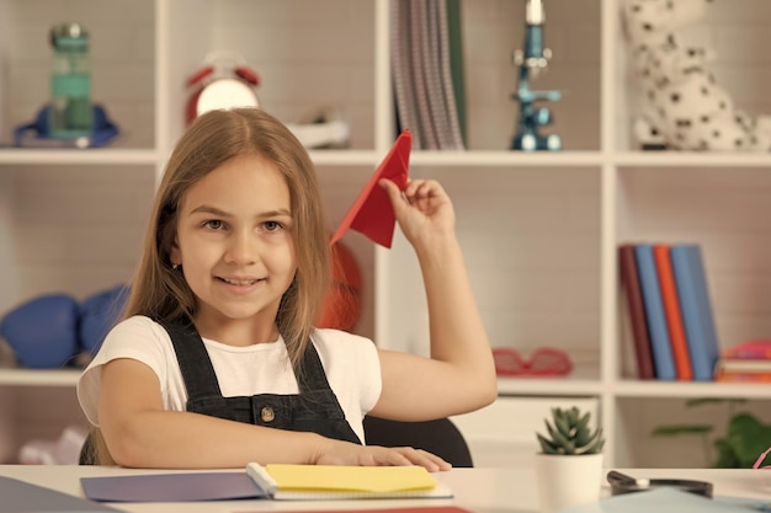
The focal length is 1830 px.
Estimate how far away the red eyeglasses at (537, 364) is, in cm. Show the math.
Opposite edges: (495, 362), (572, 362)
Real size ≈ 17.3 cm
Apparent size = 572 - 495 = 77 px
Distance from the camera = focal length * real size / apparent size = 1830 * 17.3 / 77 = 411.2 cm
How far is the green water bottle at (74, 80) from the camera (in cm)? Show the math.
Opposite edges: (71, 23), (71, 139)
Real size ≈ 26.5 cm
Apparent size = 139 - 23 = 116 px
Distance from the camera = focal length * real size / apparent size = 1830 * 26.5 / 116 = 418.1 cm
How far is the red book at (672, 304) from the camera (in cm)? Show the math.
Opposite edges: (660, 244), (685, 381)
Real size ≈ 30.0 cm
Apparent size = sqrt((685 - 660)^2 + (381 - 244)^2) = 139 px
Distance from the camera = focal length * real size / apparent size = 1830 * 30.0 / 139 = 395.0 cm
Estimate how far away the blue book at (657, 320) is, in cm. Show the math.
Opposite edges: (643, 244), (667, 380)
Real size ≈ 29.6 cm
Apparent size = sqrt((667 - 643)^2 + (380 - 244)^2) = 138 px
Distance from the camera = focal length * real size / apparent size = 1830 * 29.6 / 138 = 392.5 cm
